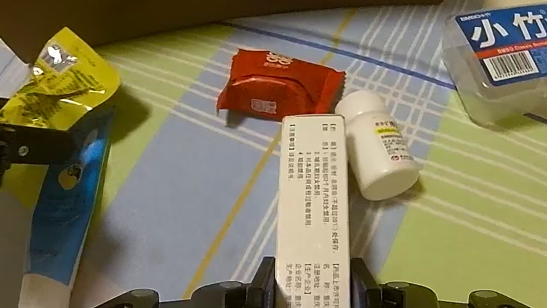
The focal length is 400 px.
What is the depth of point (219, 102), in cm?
21.5
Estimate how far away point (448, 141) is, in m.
0.20
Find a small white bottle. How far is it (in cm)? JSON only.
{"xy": [379, 149], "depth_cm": 17.3}
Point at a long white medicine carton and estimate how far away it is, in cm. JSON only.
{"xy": [315, 219], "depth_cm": 13.2}
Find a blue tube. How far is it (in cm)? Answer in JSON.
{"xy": [66, 208], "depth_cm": 19.4}
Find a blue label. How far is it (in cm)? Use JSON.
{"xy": [524, 63], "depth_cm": 17.6}
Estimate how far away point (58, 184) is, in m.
0.20
